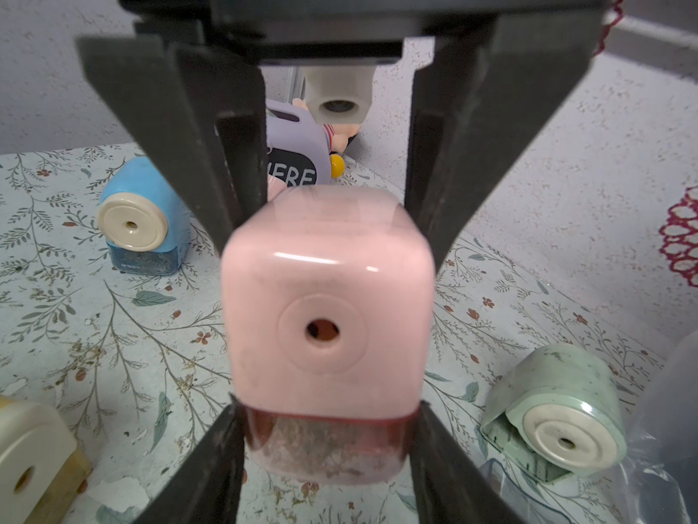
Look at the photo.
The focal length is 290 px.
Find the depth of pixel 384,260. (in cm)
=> 6.7 cm
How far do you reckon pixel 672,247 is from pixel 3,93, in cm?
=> 89.5 cm
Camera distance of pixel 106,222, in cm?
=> 21.4 cm
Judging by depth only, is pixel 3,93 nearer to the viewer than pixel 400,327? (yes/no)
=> No
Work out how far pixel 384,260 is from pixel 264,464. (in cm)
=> 7.2 cm
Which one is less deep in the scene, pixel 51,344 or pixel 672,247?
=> Pixel 51,344
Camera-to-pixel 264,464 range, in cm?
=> 9.0 cm
